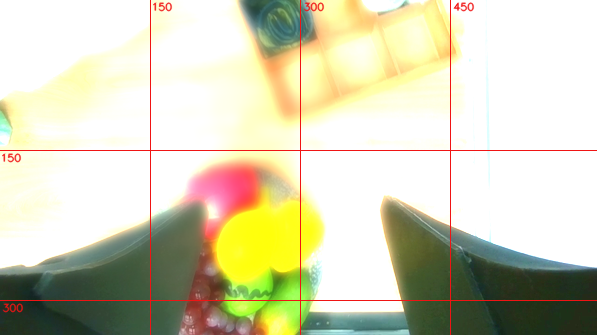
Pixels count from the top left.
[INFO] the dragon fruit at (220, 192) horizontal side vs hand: Left
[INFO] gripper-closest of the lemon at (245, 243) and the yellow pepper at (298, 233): The lemon
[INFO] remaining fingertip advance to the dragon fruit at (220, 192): 12.5 centimetres
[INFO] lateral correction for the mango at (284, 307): Left
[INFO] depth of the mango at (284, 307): 39.5 centimetres
